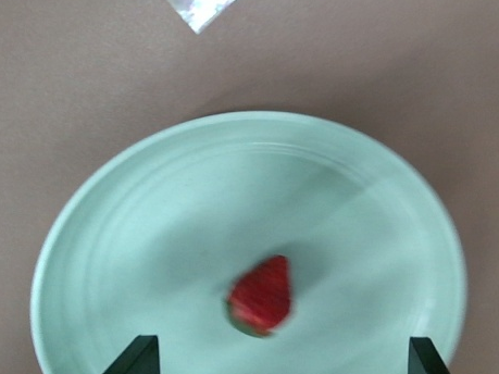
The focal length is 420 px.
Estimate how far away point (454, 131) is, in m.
0.208
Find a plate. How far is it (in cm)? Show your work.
Location: (157, 236)
Edges: (34, 277), (465, 277)
Size in pixels = 465 - 34 = 431 px
Real size ~ 19.2 cm
Depth = focal length * real size / size in pixels = 420 * 19.2 / 431 = 18.7 cm
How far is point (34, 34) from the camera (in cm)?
17.1
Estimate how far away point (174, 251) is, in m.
0.200
